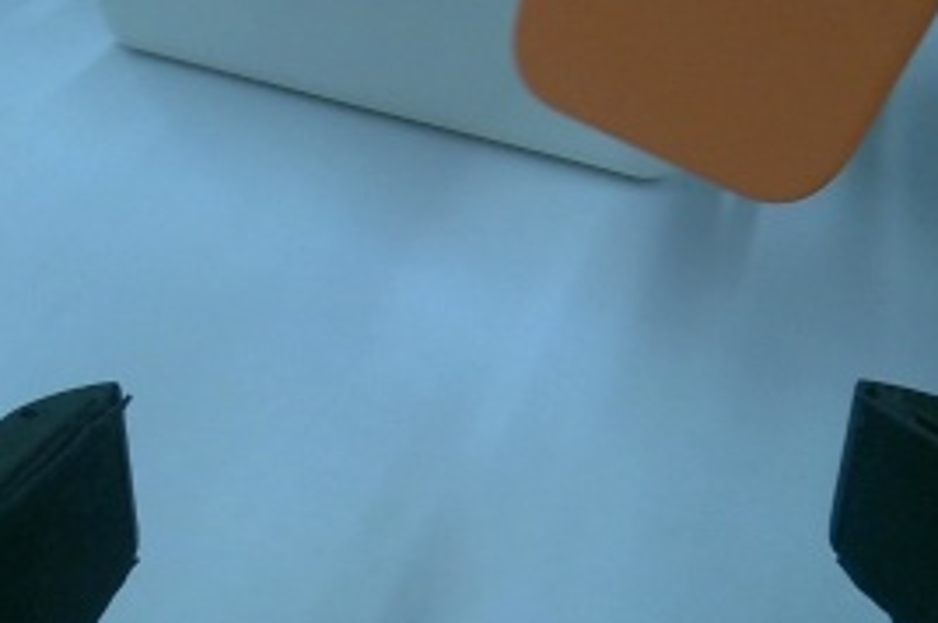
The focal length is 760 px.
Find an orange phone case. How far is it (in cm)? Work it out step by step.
Position in the image: (726, 54)
Endpoints: (523, 73), (897, 73)
Size in pixels = 897 - 523 = 374 px
True size: about 7.2 cm
Depth = focal length * true size / size in pixels = 760 * 7.2 / 374 = 14.6 cm
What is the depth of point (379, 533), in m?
0.199
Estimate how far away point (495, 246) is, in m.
0.267
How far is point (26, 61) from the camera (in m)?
0.342
